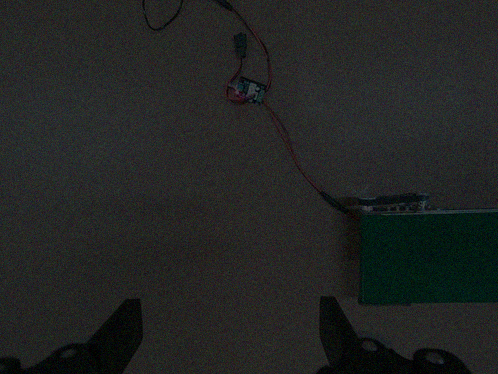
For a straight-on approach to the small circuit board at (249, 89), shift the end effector 0.6 centimetres to the right and 20.4 centimetres up.
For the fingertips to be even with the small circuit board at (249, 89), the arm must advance 37.2 centimetres.
